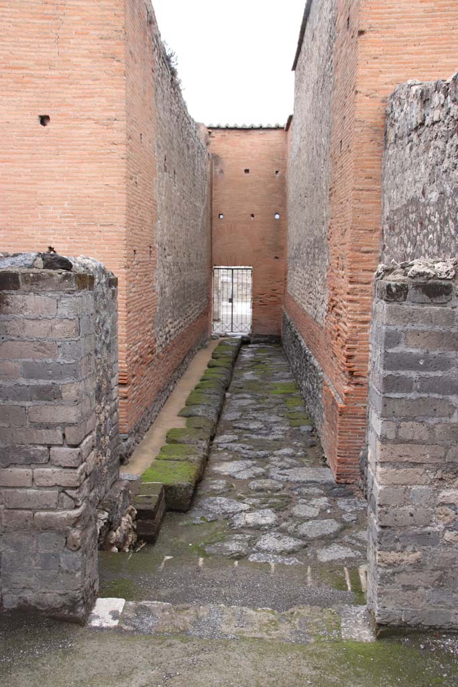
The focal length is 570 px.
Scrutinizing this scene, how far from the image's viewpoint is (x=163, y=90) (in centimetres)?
944

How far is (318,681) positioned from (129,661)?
1031 millimetres

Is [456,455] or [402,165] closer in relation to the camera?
[456,455]

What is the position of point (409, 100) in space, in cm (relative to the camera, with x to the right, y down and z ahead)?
(170, -229, 534)

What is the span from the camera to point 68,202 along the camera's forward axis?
7.05 metres

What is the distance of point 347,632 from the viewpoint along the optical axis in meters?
3.48

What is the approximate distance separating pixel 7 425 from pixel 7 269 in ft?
3.07

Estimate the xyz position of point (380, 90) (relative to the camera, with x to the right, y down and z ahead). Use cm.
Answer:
(166, -277, 618)

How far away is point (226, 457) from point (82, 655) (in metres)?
4.81

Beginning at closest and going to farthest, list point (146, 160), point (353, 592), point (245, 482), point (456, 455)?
point (456, 455)
point (353, 592)
point (245, 482)
point (146, 160)

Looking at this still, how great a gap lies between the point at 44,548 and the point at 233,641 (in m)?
1.27

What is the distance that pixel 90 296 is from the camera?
3701 mm

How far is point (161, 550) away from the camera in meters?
5.28

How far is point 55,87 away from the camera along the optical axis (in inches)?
271

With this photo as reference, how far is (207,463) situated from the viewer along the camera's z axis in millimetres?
7617

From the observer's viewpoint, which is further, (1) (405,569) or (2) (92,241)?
(2) (92,241)

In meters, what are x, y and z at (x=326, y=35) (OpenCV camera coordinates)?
(1.48, -4.66, 8.57)

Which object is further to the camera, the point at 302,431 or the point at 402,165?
the point at 302,431

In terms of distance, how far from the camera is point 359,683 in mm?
2951

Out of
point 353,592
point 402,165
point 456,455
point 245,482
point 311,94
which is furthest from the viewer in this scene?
point 311,94

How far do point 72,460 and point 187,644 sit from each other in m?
1.27

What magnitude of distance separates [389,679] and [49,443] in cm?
231

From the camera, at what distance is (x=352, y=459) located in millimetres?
6758
